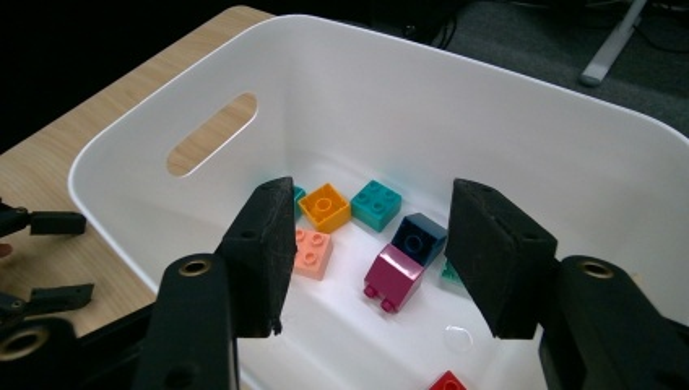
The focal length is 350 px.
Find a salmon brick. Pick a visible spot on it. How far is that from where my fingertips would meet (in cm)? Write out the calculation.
Where the fingertips would meet: at (371, 215), depth ≈ 11.2 cm
Salmon brick: at (314, 249), depth ≈ 27.0 cm
Forward = object depth − fingertip depth = 27.0 − 11.2 = 15.8 cm
Right of the fingertips ≈ -3.1 cm
Down from the fingertips ≈ 3.5 cm
Distance = √(forward² + right² + down²) = √(15.8² + (-3.1)² + 3.5²) = 16.5 cm
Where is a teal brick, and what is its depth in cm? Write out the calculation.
Position in the image: (376, 203)
Edge pixels: (357, 193), (394, 217)
Size in pixels = √((394 − 357)² + (217 − 193)²) = 44 px
Actual size ≈ 3.6 cm
Distance from the camera = focal length × actual size / size in pixels = 350 × 3.6 / 44 = 28.6 cm
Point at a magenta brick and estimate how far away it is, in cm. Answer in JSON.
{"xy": [392, 275], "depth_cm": 24.4}
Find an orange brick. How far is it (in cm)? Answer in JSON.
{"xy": [325, 205], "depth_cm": 29.7}
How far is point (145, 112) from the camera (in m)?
0.206
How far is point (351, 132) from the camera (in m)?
0.297
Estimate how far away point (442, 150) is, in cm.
24.8
